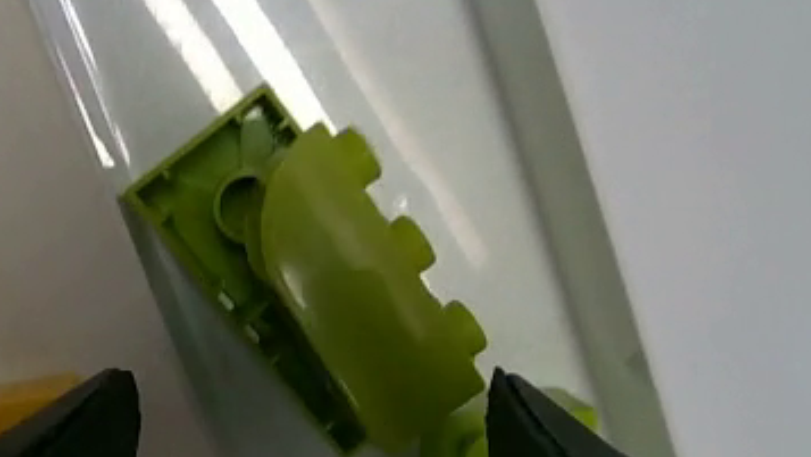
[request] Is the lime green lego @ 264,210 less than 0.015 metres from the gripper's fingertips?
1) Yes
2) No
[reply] 2
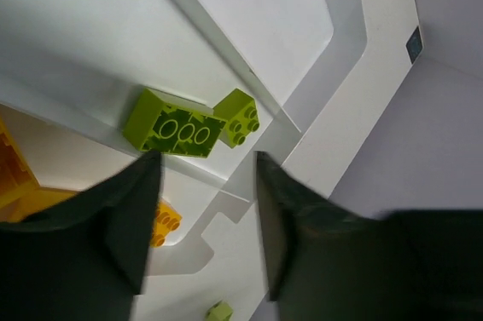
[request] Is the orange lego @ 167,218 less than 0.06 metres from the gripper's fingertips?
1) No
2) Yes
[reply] 1
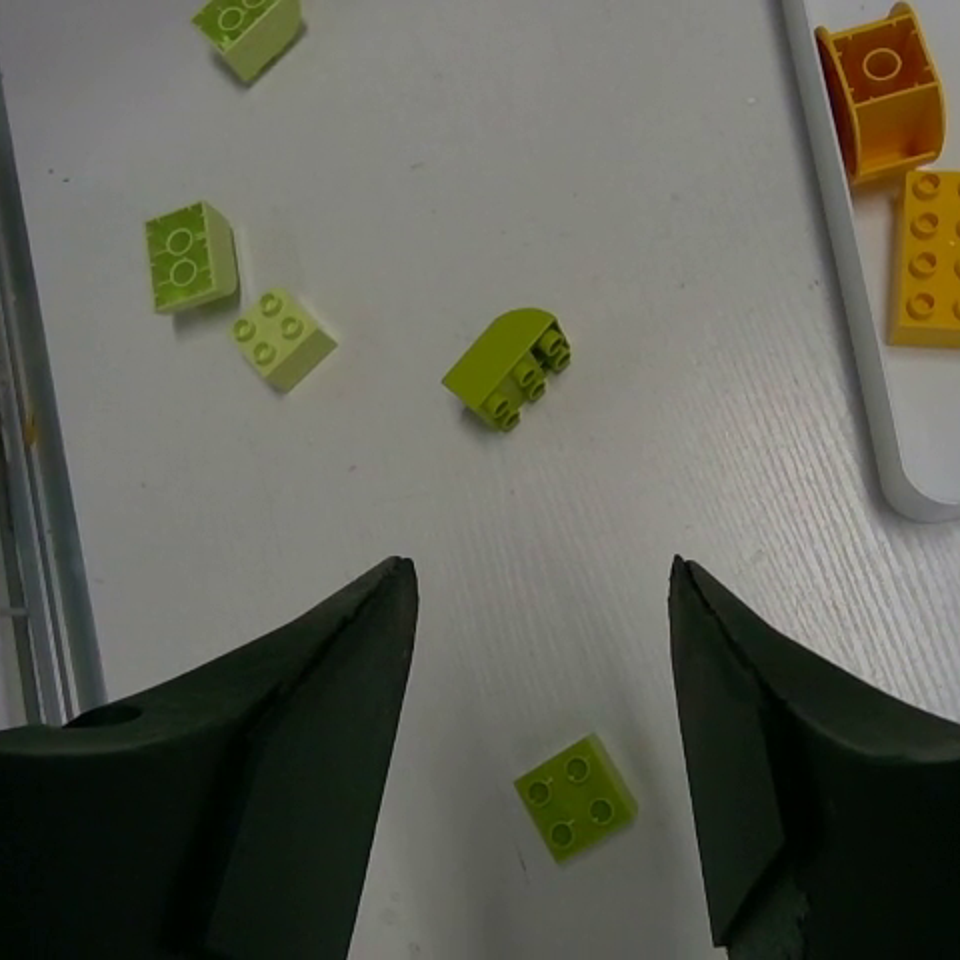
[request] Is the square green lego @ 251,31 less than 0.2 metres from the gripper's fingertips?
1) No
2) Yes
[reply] 1
